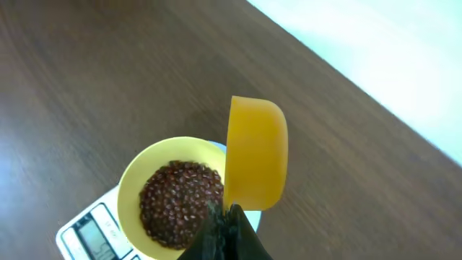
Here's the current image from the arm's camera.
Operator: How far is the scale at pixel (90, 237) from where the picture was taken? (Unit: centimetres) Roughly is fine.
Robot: 26
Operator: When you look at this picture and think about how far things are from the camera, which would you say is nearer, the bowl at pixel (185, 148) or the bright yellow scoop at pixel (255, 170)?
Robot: bright yellow scoop
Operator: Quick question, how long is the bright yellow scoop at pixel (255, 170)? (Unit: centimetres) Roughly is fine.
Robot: 6
